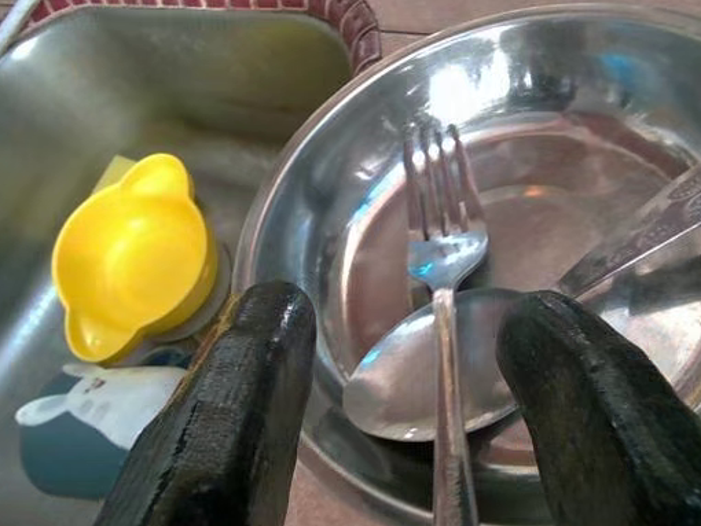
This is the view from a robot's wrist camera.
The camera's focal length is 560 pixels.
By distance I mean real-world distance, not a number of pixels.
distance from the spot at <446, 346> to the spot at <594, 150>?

Approximately 7.7 centimeters

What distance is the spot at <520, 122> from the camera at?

Approximately 17.4 centimeters

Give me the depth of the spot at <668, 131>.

Approximately 14.6 centimeters

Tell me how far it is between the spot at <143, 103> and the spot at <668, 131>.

Approximately 40.2 centimeters

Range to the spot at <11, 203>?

Approximately 42.3 centimeters

